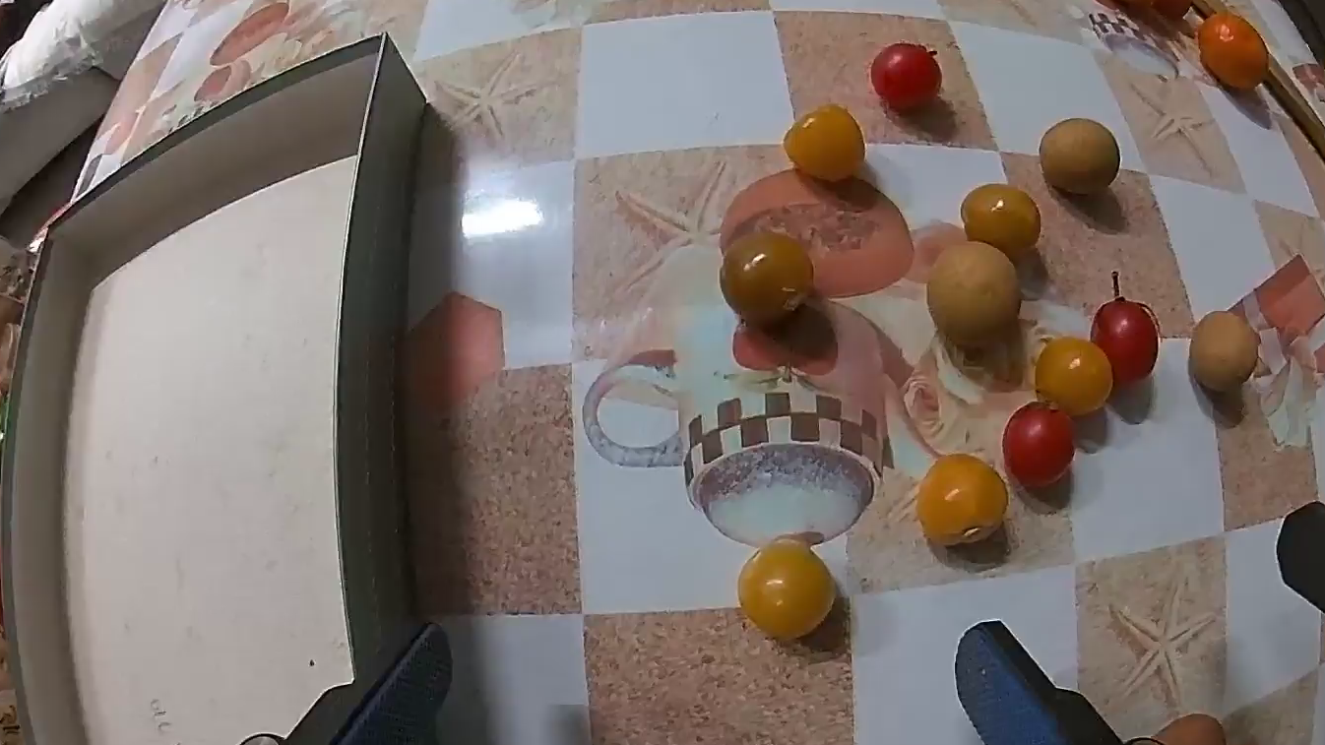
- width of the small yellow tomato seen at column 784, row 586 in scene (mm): 22
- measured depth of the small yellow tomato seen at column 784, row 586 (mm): 127
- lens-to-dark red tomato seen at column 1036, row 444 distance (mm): 132
